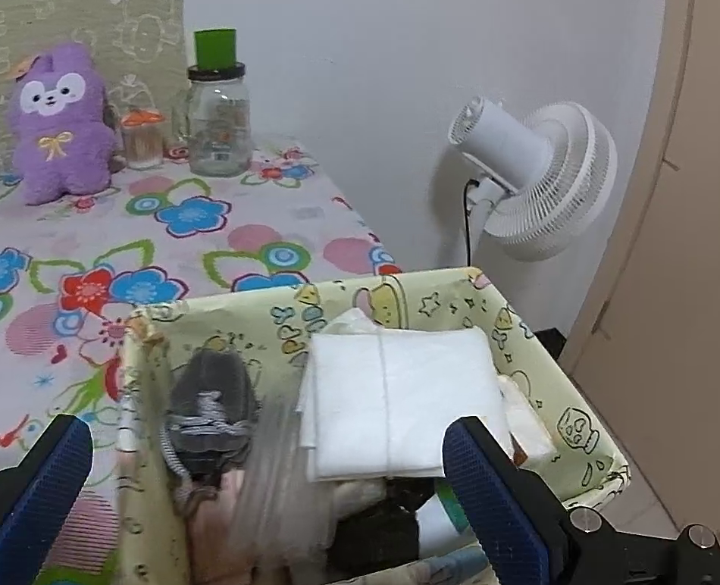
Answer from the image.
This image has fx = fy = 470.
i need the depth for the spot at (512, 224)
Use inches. 28.9 in.
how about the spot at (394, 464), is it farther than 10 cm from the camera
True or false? True.
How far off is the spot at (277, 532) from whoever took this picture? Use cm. 17.0 cm.
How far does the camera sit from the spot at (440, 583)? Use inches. 5.0 in.
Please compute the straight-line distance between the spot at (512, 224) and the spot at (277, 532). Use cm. 66.3 cm.
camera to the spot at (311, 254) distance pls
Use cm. 44.1 cm.
